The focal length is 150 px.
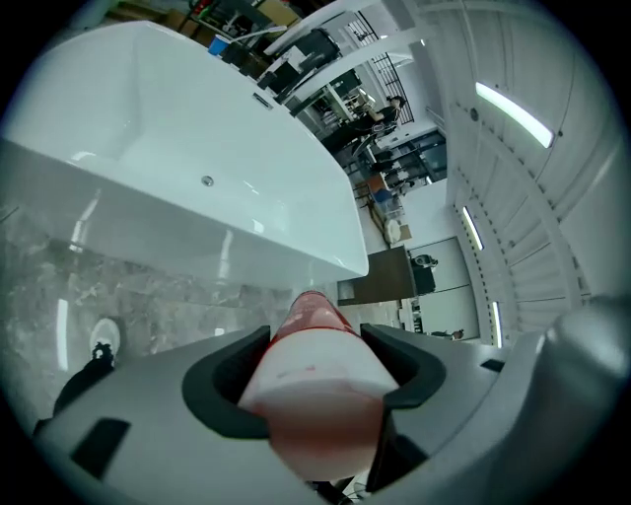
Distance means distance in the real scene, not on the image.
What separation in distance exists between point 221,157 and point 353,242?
0.816 m

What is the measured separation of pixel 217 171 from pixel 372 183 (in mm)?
3457

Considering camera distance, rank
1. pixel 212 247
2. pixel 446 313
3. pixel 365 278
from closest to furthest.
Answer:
pixel 212 247
pixel 365 278
pixel 446 313

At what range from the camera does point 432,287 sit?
1.880 meters

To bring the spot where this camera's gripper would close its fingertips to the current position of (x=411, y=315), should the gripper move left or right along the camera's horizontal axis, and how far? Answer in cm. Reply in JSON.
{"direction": "right", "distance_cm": 285.8}

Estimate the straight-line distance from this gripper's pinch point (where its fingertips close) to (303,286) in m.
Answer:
0.825

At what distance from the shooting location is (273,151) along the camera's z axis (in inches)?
26.09

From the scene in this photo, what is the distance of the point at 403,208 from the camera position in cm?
487.2

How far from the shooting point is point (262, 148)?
24.91 inches

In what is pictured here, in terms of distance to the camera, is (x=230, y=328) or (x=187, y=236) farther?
(x=230, y=328)

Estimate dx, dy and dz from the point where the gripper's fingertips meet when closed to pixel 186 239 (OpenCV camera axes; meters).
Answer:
(-0.273, -0.085, 0.146)

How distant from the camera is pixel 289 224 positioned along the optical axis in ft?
3.153

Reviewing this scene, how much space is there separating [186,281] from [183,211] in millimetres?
542

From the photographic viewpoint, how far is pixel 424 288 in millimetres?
1926

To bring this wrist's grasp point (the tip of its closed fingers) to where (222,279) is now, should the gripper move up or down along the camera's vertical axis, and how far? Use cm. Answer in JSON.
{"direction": "down", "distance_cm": 6.4}

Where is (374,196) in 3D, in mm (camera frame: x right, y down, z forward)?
(1381, -1324, 3164)

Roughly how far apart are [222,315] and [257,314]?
203 mm

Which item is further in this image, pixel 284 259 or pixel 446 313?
pixel 446 313

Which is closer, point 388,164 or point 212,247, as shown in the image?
point 212,247

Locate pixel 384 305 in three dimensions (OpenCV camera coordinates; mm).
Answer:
(1433, 1042, 2806)

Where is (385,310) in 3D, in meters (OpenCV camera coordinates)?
(1.502, 1.164, 2.833)

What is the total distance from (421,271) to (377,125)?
224.3 cm

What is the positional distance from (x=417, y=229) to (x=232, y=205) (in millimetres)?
5581

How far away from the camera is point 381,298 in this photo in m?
1.200

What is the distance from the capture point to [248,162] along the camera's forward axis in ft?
2.234

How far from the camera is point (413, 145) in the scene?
532.2 centimetres

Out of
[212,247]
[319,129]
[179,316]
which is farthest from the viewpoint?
[319,129]
